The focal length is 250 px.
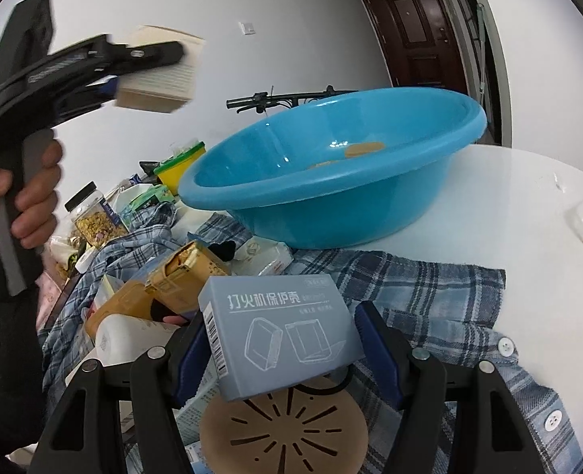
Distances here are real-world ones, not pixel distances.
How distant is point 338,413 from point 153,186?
598 mm

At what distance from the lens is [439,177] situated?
170 millimetres

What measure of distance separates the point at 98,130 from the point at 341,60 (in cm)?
209.8

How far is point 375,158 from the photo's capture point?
118mm

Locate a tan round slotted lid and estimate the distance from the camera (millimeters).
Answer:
[282, 442], 85 millimeters

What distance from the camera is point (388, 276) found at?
174 millimetres

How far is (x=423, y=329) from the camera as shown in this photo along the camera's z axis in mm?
130

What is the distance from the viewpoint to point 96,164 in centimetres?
59.9

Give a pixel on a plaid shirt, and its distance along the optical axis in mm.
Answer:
[407, 285], 163 mm

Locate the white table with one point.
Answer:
[528, 220]

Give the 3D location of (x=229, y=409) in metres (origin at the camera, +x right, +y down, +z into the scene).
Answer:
(-0.029, 0.083, 0.095)

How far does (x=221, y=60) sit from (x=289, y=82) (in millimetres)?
526

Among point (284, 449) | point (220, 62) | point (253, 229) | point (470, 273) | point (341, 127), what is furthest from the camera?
point (220, 62)

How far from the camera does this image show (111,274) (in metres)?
0.290

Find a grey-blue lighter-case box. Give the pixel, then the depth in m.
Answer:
(279, 332), 0.089 m

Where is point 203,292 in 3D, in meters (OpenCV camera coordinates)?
(-0.035, 0.022, 0.092)

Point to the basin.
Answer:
(327,195)

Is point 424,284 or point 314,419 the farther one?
point 424,284

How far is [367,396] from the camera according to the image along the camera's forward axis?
110mm

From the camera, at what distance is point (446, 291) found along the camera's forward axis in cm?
14.4

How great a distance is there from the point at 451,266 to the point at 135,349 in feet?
0.689

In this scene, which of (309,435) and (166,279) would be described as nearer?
(309,435)
